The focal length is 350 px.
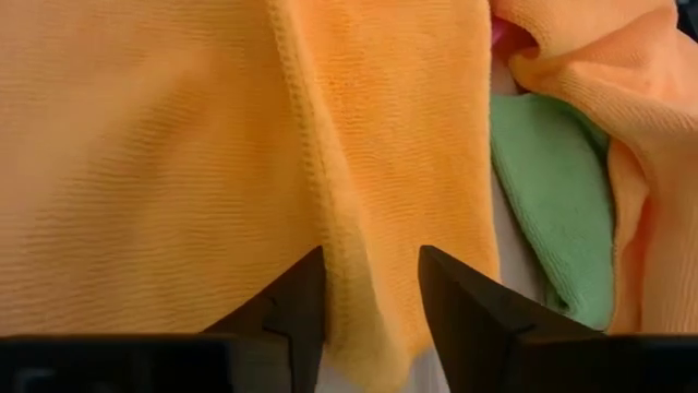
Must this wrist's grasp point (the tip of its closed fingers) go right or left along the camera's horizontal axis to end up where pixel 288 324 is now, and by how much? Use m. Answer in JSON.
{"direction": "left", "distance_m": 0.021}

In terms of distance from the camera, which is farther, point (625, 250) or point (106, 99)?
point (625, 250)

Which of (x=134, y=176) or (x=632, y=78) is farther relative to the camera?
(x=632, y=78)

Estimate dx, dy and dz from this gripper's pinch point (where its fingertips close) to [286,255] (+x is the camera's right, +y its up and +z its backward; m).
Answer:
(-0.031, -0.001, -0.011)

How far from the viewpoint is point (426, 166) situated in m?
0.139

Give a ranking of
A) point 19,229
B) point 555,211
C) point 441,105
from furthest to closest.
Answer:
point 555,211 > point 441,105 > point 19,229

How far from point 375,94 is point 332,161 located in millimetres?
38

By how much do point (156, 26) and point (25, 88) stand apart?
0.141ft

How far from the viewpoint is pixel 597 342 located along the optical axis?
4.2 cm

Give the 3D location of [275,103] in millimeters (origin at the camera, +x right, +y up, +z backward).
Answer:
(-26, 35, -129)

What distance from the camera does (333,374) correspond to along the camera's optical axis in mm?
118

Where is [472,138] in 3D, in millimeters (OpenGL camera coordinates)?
(52, 25, -148)

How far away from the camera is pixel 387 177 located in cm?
13.2

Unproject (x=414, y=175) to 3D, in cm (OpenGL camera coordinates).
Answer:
(2.6, 0.9, -13.7)

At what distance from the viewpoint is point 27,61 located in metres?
0.100

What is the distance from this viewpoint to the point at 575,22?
7.42 inches

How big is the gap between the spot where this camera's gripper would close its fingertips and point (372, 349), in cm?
3.0

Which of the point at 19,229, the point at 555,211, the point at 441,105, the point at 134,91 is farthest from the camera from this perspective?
the point at 555,211

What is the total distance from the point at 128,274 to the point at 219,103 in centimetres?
6.3

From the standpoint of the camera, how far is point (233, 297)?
0.111 metres

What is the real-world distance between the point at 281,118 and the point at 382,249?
60 mm

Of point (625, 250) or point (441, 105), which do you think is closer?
point (441, 105)

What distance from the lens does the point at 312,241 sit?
123mm

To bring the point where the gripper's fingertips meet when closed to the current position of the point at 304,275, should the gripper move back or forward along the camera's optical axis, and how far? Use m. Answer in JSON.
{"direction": "back", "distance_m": 0.027}

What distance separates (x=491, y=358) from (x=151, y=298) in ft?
0.299

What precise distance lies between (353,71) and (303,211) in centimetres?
5.4

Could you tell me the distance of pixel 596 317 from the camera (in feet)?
0.615
